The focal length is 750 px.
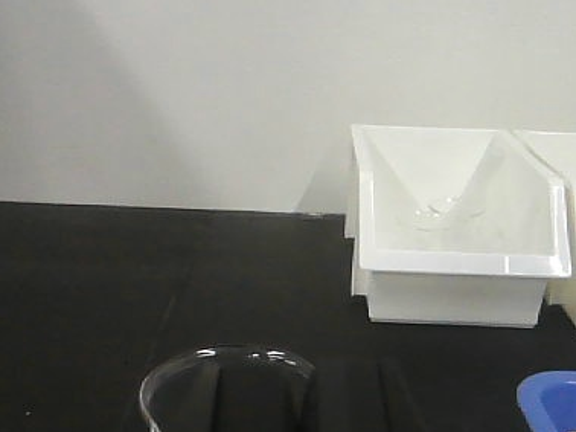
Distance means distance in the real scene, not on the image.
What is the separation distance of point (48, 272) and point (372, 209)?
29.6 centimetres

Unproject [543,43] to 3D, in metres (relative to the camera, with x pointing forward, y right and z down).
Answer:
(0.771, 0.260, -0.176)

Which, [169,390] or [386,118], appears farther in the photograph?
[386,118]

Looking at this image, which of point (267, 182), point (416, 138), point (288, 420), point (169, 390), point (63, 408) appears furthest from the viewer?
point (267, 182)

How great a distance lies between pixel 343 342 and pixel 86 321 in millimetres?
198

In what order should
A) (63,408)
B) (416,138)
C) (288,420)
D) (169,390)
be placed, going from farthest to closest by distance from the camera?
(416,138)
(63,408)
(169,390)
(288,420)

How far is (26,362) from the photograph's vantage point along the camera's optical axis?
0.520 metres

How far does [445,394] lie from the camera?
1.611 ft

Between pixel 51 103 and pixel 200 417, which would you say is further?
pixel 51 103

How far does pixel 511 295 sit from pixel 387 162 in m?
0.225

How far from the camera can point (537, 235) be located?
0.576 metres

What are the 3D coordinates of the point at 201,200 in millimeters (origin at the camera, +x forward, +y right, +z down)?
(836, -96, -17)

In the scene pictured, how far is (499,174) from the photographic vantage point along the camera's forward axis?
69.5cm

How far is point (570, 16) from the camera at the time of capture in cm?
76.2

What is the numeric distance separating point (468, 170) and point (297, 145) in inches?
7.22

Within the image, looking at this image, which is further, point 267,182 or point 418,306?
point 267,182

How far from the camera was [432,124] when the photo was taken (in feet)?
2.628

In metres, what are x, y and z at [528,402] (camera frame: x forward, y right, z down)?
(0.429, 0.137, 0.106)

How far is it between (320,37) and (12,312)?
1.323 feet

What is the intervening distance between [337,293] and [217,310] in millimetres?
105

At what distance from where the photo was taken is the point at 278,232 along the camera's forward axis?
30.28 inches

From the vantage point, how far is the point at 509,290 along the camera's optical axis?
565 mm

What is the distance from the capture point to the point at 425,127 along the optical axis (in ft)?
2.629
